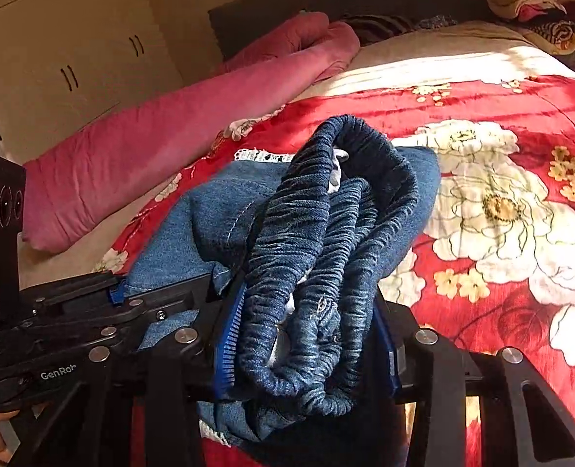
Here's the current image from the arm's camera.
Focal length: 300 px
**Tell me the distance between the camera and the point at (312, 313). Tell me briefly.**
Looks like 0.090 m.

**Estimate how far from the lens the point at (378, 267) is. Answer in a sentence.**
Its depth is about 0.099 m.

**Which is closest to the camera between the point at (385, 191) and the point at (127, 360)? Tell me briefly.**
Should be the point at (127, 360).

